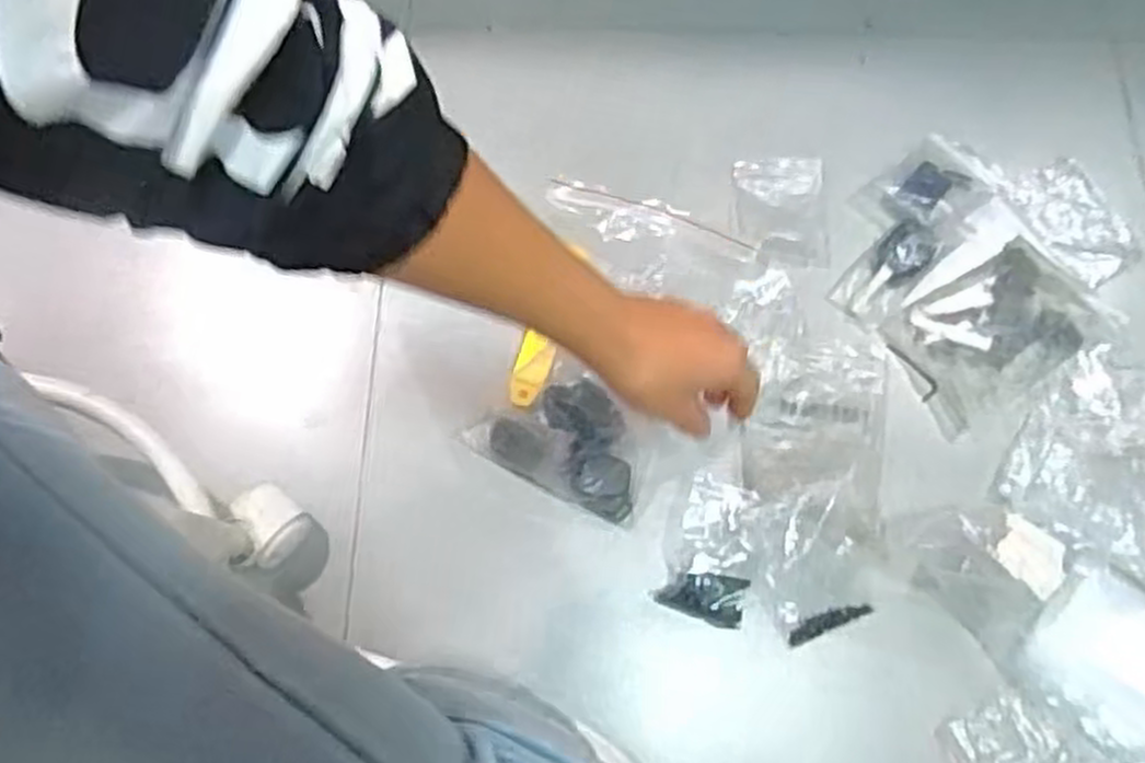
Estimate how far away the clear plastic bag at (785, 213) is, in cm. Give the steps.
Opposite edges: (780, 157), (780, 266)
Physical size ~ 8.6 cm
Apparent size = 266 - 157 = 109 px
Focal length ~ 880 px
Distance from the camera = focal length * physical size / apparent size = 880 * 8.6 / 109 = 69.4 cm
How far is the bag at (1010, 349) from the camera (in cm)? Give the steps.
Opposite edges: (912, 386), (1072, 281)
Physical size ~ 14.0 cm
Apparent size = sqrt((1072 - 912)**2 + (386 - 281)**2) = 191 px
Distance from the camera = focal length * physical size / apparent size = 880 * 14.0 / 191 = 64.5 cm
